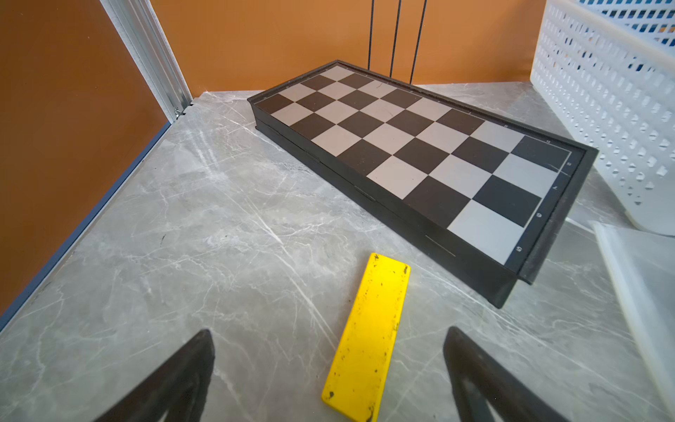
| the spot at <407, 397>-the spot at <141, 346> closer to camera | spot at <407, 397> |
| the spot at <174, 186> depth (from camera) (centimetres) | 25.6 |
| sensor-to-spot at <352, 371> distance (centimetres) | 13.1 |
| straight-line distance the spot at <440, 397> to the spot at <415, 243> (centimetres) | 9.2 |
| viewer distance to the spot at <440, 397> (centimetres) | 13.3 |
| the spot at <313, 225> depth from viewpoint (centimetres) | 21.2 |
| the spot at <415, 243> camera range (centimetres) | 18.8 |
